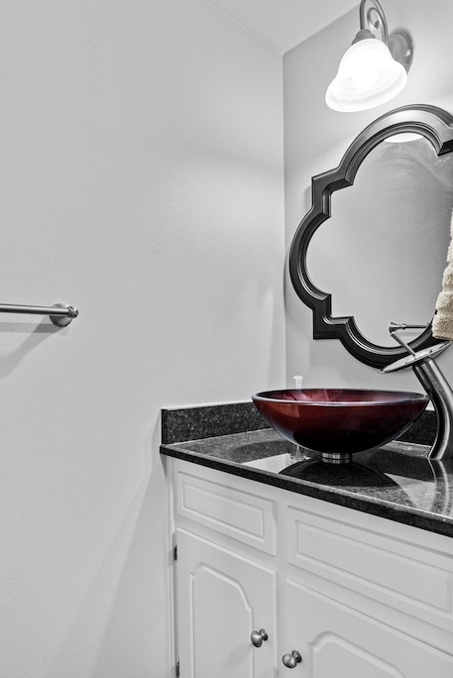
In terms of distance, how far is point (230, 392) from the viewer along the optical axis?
1580mm

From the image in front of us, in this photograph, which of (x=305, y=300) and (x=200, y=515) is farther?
(x=305, y=300)

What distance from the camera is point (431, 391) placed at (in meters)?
1.17

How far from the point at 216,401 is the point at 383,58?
1.06 meters

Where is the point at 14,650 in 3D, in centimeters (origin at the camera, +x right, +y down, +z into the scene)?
(-49, 73, 107)

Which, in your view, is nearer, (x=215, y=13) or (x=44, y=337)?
(x=44, y=337)

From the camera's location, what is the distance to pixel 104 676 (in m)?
1.23

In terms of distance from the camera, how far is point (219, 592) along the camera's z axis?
121 cm

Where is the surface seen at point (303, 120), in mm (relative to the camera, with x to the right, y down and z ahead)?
(264, -747, 1738)

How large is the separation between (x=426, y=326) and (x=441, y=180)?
0.39m

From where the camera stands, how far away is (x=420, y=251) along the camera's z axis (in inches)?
55.2

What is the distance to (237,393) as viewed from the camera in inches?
63.1

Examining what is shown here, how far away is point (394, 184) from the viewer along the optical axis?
1.47 metres

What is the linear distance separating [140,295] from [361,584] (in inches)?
35.1

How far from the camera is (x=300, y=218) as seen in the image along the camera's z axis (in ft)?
5.71

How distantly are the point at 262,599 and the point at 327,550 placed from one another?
0.84 feet

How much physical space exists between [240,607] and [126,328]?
0.77m

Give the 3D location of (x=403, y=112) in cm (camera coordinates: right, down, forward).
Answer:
(50, -64, 144)

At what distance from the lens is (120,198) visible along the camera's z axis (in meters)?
1.33

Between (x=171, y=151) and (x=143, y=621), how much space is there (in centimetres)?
136

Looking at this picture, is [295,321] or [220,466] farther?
[295,321]
